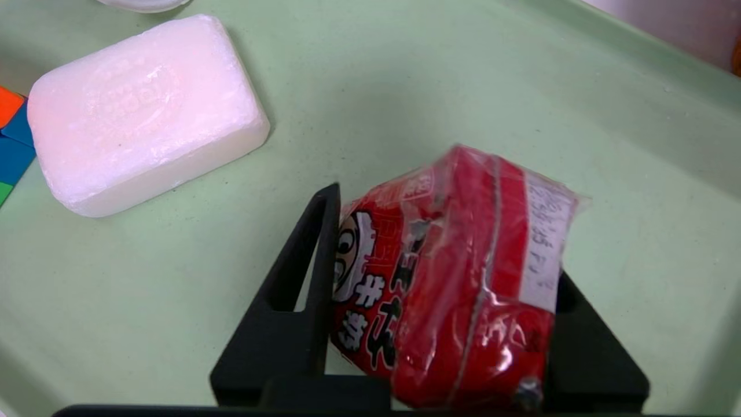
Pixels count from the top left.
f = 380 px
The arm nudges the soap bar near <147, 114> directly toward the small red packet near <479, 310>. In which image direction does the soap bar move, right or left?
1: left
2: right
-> 2
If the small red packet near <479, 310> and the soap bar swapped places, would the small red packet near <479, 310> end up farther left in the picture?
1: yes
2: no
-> 1
